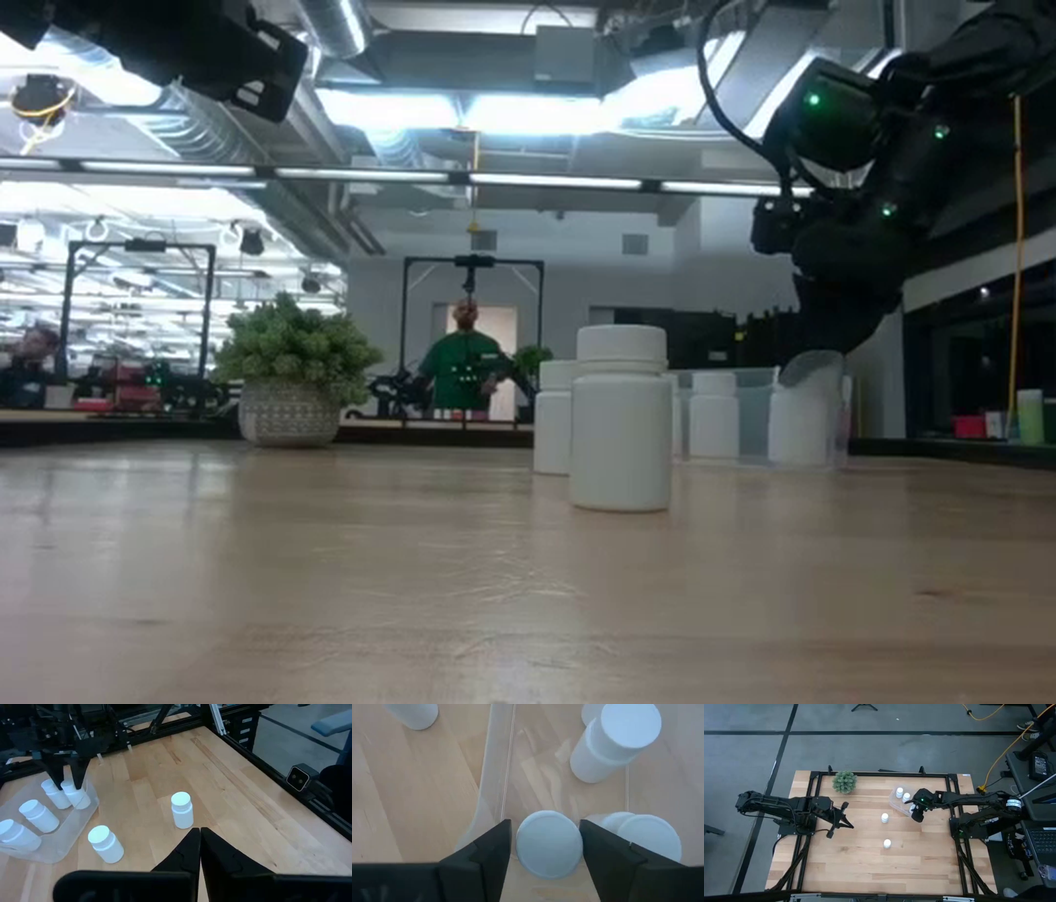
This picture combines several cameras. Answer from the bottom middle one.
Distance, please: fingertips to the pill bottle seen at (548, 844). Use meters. 0.018
